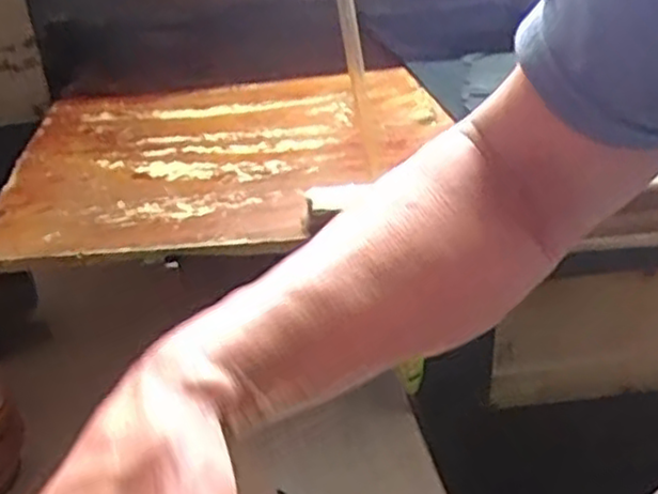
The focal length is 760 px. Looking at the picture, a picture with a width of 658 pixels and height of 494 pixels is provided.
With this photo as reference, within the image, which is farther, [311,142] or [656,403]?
[656,403]

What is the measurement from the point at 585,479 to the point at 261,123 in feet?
2.665

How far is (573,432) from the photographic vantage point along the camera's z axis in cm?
122.6

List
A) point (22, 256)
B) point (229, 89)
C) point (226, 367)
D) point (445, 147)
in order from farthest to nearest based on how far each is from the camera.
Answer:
point (229, 89) > point (22, 256) > point (445, 147) > point (226, 367)

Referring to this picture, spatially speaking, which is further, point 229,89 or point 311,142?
point 229,89

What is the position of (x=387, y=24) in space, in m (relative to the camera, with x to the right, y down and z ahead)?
(0.074, -0.283, 0.969)

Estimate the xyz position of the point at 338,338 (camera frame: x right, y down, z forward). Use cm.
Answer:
(0.4, 3.8, 31.7)

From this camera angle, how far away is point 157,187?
671 mm

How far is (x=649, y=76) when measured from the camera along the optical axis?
294mm

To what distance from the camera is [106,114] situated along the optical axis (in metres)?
0.805

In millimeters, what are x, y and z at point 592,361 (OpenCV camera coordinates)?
(411, 180, 1204)

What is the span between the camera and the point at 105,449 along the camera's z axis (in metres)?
0.242

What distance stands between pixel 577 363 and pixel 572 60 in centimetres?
96.7

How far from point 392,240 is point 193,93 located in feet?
1.828

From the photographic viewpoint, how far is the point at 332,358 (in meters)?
0.317

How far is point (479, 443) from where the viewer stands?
1189 mm

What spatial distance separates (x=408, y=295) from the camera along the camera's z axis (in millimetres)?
335

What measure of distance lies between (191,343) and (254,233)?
33.1cm

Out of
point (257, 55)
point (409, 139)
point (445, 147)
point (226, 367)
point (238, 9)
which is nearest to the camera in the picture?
point (226, 367)

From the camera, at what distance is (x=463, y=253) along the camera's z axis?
346mm

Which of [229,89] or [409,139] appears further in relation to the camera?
[229,89]

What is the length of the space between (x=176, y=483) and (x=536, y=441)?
1.075 meters

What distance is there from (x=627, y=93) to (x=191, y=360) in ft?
0.645
